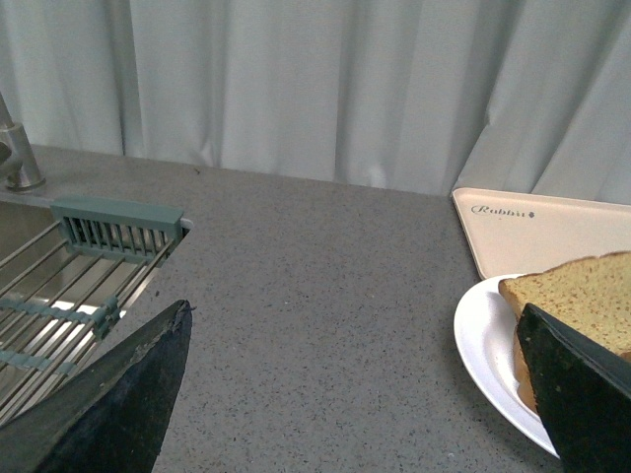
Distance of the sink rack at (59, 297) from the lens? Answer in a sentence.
From the lens, the sink rack at (59, 297) is about 0.486 m away.
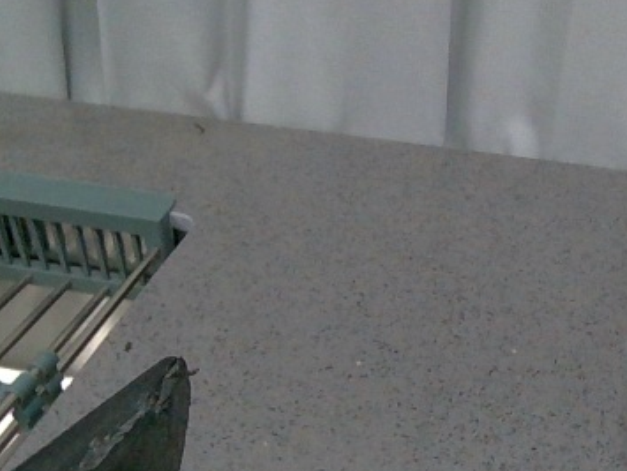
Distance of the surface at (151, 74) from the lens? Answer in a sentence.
From the lens, the surface at (151, 74) is about 0.732 m away.
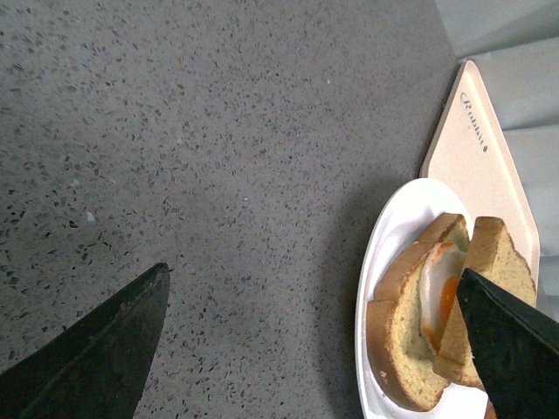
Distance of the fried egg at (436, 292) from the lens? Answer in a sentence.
From the lens, the fried egg at (436, 292) is about 0.257 m away.
